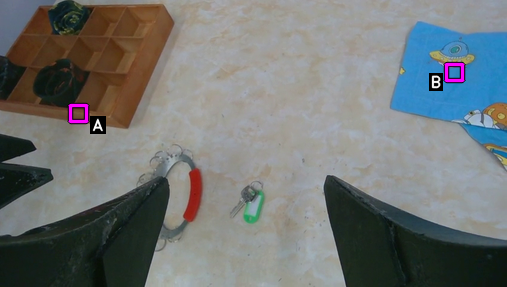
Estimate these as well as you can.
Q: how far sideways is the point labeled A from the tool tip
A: left: 31.0 centimeters
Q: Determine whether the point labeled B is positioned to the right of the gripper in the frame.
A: yes
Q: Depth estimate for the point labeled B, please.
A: 37.8 centimeters
